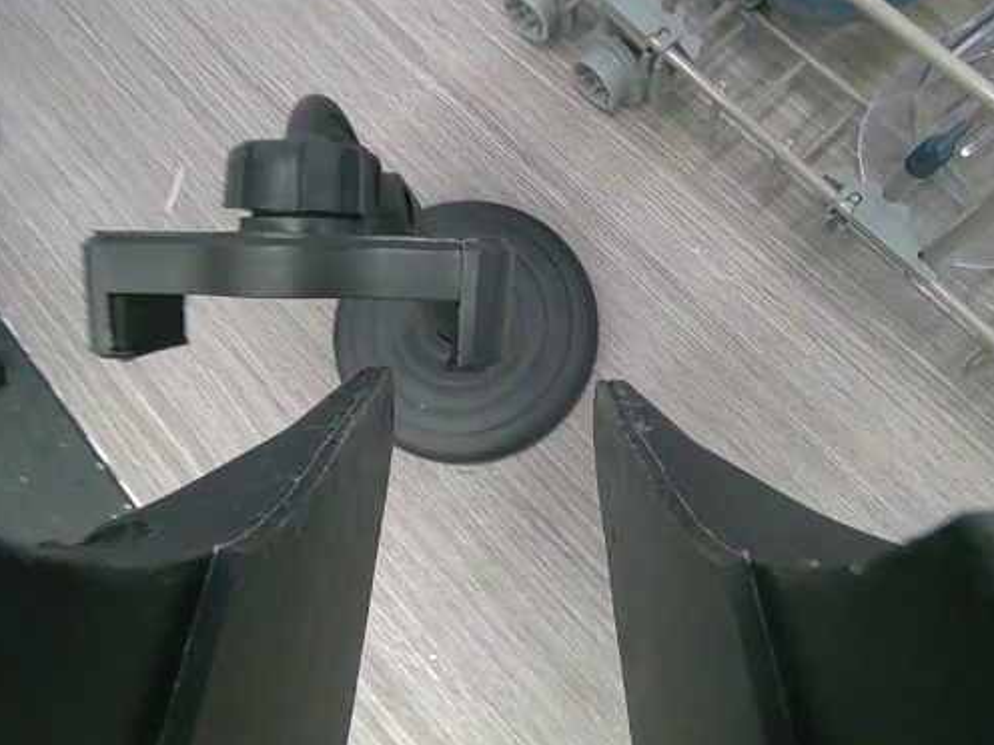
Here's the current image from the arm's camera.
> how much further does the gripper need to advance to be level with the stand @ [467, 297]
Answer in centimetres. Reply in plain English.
0.7 centimeters along the approach axis.
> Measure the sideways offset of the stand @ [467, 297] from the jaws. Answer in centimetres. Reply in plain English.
0.4 centimeters to the left to line up with the stand @ [467, 297].
